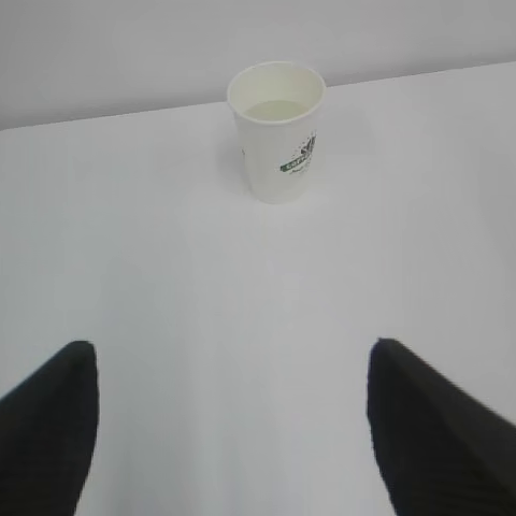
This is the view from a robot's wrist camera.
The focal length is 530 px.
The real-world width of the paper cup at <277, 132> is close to 3.0 in.
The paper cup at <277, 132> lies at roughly 17.6 in from the camera.
